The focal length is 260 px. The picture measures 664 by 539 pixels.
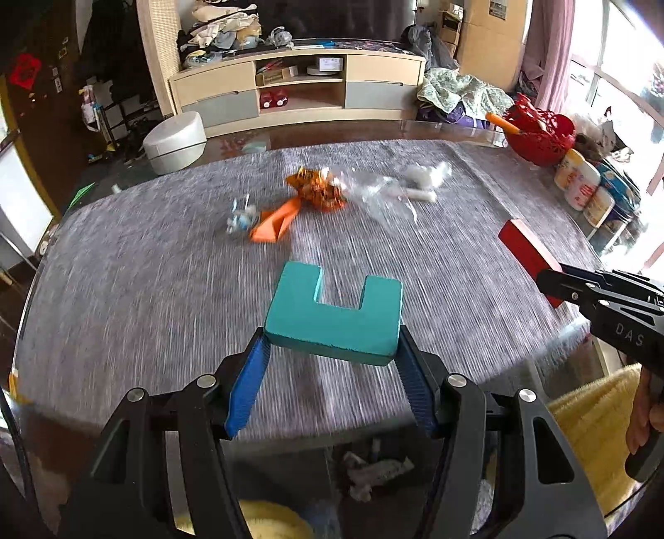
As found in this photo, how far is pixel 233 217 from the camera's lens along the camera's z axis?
0.951 ft

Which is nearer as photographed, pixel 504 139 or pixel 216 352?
pixel 216 352

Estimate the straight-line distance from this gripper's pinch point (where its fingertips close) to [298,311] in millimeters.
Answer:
29

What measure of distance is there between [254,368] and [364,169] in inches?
13.26

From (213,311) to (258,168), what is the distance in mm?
238

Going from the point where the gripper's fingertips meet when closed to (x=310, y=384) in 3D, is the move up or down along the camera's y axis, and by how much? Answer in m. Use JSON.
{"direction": "down", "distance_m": 0.057}

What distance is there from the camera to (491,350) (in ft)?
0.651

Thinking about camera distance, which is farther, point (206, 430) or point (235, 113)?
point (235, 113)

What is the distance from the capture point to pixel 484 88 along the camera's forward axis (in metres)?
1.134

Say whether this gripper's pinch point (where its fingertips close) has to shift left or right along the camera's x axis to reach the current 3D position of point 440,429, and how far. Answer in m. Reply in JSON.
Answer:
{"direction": "right", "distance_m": 0.032}

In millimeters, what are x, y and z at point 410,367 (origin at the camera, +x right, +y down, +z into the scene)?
(29, 38, 88)

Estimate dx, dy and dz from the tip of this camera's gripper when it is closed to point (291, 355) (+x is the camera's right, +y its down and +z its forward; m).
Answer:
(-0.034, 0.038, 0.069)

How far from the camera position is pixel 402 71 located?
45.06 inches

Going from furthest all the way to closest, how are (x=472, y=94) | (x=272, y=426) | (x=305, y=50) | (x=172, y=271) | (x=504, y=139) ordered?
(x=472, y=94) → (x=305, y=50) → (x=504, y=139) → (x=172, y=271) → (x=272, y=426)

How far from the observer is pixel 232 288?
0.777 feet

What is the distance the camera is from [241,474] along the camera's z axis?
0.451 ft

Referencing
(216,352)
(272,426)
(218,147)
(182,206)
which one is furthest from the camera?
(218,147)

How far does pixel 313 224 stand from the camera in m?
0.288

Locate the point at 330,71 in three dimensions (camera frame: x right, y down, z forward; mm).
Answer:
(-18, -1128, 1159)

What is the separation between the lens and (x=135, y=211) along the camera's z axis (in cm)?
31.2

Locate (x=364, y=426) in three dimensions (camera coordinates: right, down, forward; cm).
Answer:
(2.4, 12.3, 16.8)

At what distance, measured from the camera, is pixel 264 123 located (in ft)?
4.327

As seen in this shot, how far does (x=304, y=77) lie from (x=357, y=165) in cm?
130.1

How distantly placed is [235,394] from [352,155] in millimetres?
388

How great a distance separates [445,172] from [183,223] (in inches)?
14.41

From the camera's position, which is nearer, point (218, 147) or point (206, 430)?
point (206, 430)

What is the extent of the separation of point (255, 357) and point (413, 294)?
0.180 metres
